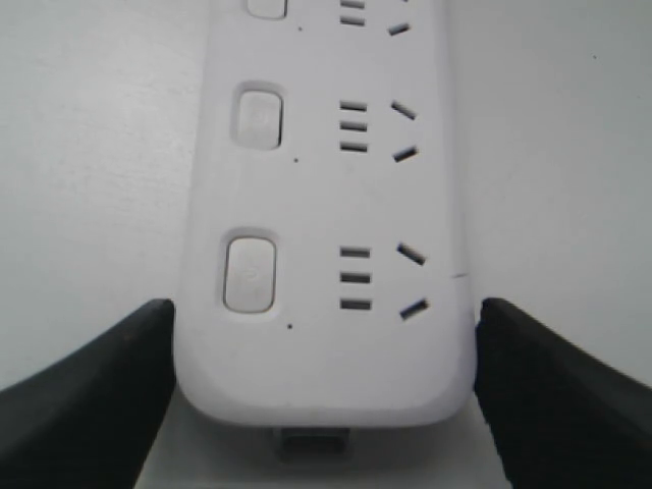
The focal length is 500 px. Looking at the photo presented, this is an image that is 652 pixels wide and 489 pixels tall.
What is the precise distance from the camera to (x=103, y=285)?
0.448 feet

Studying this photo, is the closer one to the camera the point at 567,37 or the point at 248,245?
the point at 248,245

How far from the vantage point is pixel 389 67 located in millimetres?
143

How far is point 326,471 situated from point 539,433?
79 mm

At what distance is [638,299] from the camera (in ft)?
0.529

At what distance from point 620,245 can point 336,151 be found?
10.5 cm

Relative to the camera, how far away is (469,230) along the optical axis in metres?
0.160

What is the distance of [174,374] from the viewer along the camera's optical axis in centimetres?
8.1

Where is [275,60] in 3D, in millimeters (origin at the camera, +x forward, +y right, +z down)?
(138, -13, -44)

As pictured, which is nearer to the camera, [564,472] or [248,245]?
[564,472]

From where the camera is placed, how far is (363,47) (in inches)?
5.68

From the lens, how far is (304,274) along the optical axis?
0.117 metres

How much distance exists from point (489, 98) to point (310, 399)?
125mm

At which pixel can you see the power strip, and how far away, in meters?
[326,204], 0.125 meters

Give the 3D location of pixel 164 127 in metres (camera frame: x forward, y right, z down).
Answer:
(0.156, -0.049, -0.029)

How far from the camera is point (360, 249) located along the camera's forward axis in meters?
0.122

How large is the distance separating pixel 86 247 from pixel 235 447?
6.7 centimetres

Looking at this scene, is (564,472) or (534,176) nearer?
(564,472)
